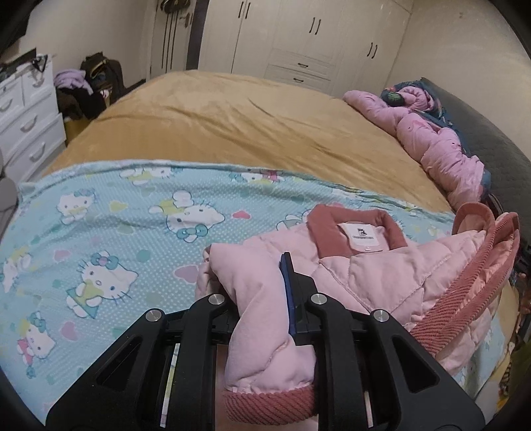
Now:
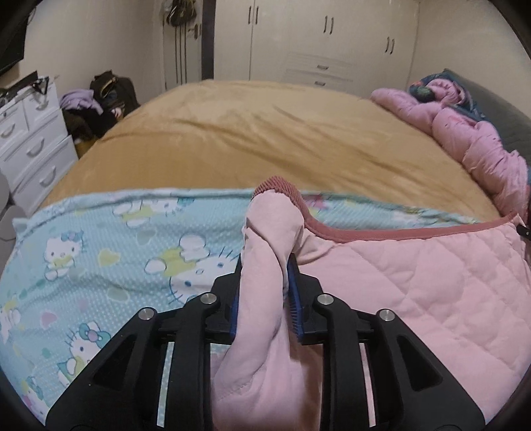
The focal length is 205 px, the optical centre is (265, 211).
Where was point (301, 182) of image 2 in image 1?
[262, 162]
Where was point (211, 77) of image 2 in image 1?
[196, 66]
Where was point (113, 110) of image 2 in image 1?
[102, 91]
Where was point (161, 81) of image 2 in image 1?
[147, 65]
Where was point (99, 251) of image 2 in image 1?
[110, 201]
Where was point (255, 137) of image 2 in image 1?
[231, 126]
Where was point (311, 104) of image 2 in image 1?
[283, 101]
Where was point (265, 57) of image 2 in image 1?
[249, 51]
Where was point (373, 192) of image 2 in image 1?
[319, 173]
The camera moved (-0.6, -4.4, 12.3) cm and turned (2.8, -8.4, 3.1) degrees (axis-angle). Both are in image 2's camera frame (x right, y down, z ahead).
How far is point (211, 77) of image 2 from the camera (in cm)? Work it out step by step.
Same point in image 1: (196, 66)
Lens distortion: too large to triangulate
Depth ≈ 191.1 cm
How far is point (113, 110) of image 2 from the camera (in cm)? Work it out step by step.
Same point in image 1: (102, 91)
Lens distortion: too large to triangulate
Depth ≈ 105.0 cm
